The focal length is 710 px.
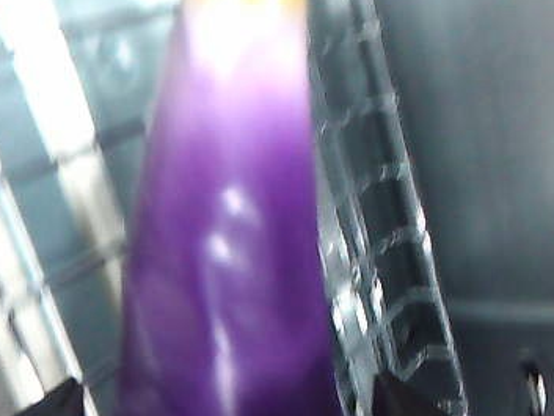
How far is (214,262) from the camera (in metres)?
0.099

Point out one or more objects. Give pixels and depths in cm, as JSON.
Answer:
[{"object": "eggplant", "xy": [231, 324], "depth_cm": 9.7}]

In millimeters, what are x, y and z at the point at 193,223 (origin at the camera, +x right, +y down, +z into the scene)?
(-12, 2, 100)

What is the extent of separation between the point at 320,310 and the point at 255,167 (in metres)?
0.023

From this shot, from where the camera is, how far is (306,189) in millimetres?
108

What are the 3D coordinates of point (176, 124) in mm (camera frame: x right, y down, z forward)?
(-15, -13, 106)

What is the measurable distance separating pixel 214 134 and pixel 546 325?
0.237 meters

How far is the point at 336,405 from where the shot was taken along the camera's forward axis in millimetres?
105

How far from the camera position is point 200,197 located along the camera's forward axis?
0.101 metres

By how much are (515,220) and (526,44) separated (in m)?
0.069

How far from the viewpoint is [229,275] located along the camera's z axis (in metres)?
0.098

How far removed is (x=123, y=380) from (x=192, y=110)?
0.042 metres

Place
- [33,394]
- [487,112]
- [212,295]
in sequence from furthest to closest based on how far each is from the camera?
[487,112], [33,394], [212,295]

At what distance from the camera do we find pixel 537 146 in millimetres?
276

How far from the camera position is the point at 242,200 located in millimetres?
101

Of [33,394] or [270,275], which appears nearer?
[270,275]

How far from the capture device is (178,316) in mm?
99

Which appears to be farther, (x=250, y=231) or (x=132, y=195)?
(x=132, y=195)
